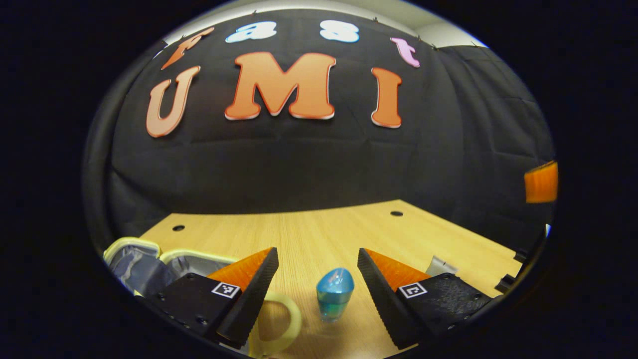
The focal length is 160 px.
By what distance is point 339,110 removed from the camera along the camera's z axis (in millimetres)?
550

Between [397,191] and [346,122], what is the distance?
0.443 metres

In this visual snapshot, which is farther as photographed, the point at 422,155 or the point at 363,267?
the point at 422,155

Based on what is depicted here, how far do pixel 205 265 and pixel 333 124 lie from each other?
63.5cm

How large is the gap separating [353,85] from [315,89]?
16.6 centimetres

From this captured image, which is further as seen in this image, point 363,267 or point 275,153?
point 275,153

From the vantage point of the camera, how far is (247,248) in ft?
1.267

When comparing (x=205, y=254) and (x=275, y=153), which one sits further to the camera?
(x=275, y=153)

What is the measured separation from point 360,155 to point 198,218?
759 millimetres

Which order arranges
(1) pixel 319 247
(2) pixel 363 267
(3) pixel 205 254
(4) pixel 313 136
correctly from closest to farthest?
(2) pixel 363 267 < (3) pixel 205 254 < (1) pixel 319 247 < (4) pixel 313 136

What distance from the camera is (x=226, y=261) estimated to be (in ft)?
0.780

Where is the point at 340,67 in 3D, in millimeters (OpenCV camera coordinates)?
(91, -533, 490)

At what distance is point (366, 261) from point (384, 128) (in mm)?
646

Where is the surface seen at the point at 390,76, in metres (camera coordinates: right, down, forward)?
(0.333, -0.558, 0.530)

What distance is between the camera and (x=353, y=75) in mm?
511

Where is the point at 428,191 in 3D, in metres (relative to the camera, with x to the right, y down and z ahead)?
(0.557, 0.052, 0.669)

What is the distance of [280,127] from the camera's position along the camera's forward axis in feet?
1.724

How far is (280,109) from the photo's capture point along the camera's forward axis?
49.3cm

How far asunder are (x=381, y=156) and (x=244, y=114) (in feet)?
1.898

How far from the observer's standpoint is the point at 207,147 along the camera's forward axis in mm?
475

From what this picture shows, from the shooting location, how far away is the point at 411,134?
2.040 feet

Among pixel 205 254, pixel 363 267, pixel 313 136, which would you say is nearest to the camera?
pixel 363 267

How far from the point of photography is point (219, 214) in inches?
22.53
